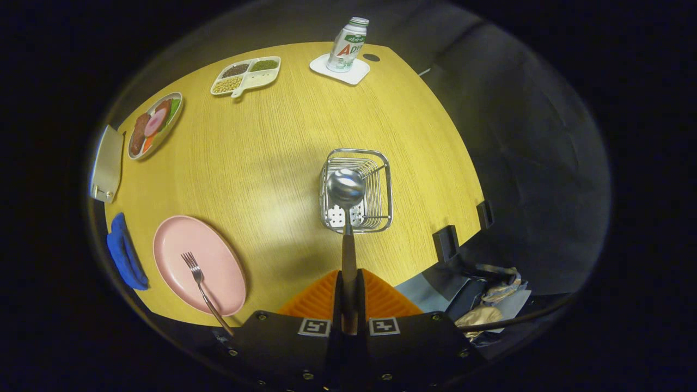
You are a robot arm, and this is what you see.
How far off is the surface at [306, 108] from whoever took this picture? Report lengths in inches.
About 11.5 inches
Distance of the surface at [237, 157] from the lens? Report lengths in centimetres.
About 24.4 centimetres
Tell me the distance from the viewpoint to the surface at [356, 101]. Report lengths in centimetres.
About 32.6 centimetres
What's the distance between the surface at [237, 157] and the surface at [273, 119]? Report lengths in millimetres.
About 103 millimetres
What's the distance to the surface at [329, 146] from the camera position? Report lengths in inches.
About 11.6 inches
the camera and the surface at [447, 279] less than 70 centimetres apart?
No
